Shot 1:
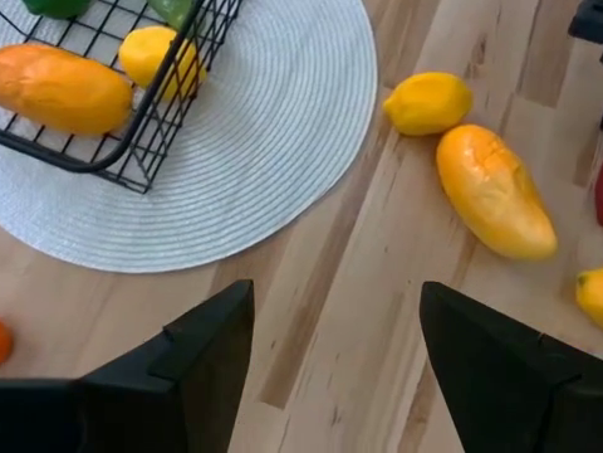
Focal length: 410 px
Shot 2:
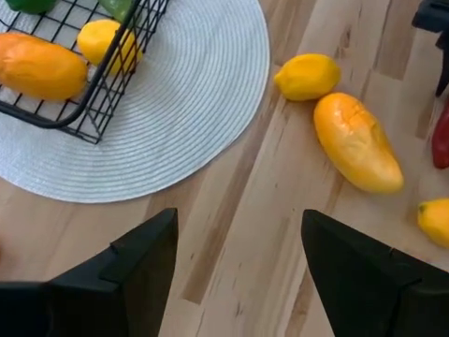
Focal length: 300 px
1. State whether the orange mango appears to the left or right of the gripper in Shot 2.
left
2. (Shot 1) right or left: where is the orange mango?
left
